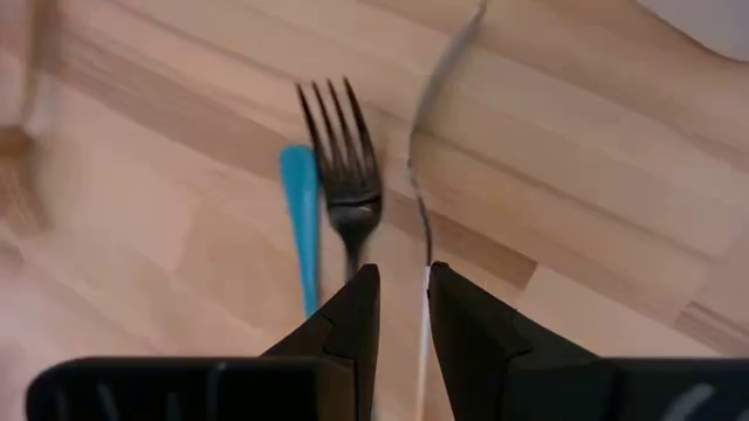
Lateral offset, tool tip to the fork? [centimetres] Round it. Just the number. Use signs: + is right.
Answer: -2
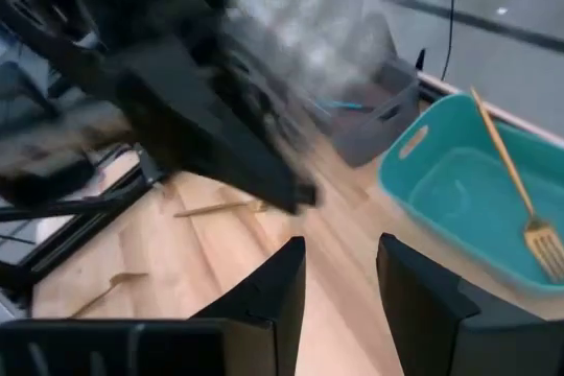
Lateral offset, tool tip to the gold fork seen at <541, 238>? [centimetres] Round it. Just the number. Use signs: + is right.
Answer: 21
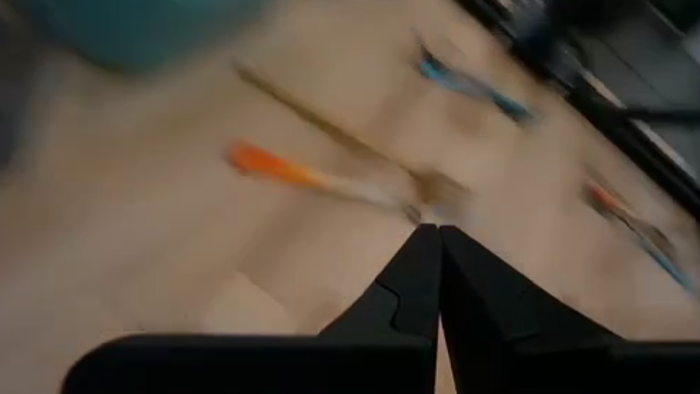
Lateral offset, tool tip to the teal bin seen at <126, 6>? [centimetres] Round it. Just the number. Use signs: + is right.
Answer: -15
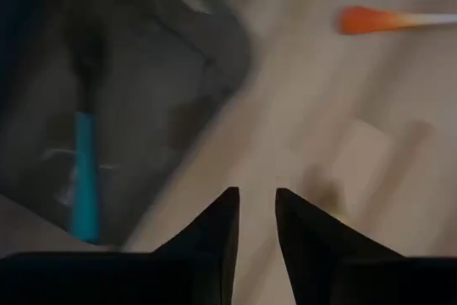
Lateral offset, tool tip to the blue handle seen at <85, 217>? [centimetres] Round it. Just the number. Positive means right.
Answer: -13
